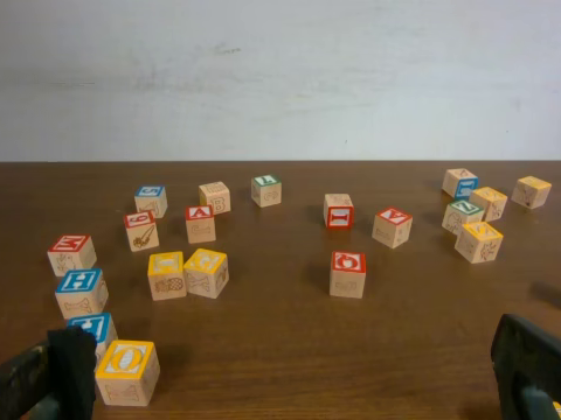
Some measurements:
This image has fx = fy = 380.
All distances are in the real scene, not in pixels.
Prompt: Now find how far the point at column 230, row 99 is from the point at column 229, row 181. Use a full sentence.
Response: Measured in 3D, the distance from the point at column 229, row 181 to the point at column 230, row 99 is 12.7 cm.

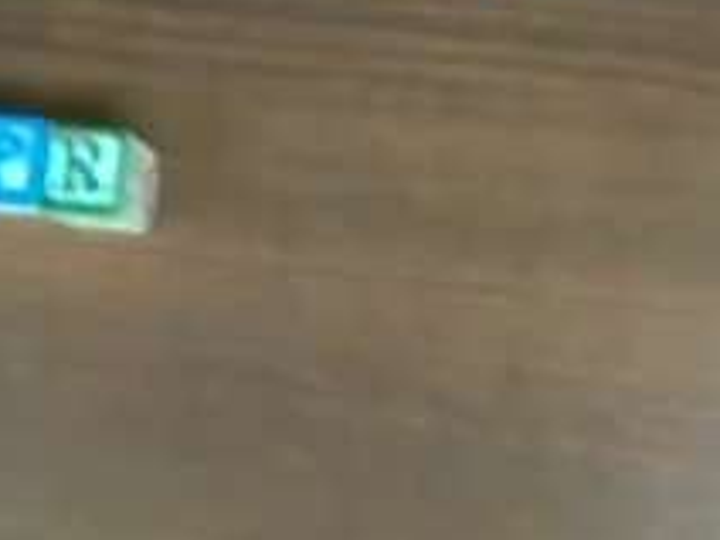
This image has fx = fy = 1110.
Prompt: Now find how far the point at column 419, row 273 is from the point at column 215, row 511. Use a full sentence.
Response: Measured in 3D, the distance from the point at column 215, row 511 to the point at column 419, row 273 is 10.6 cm.

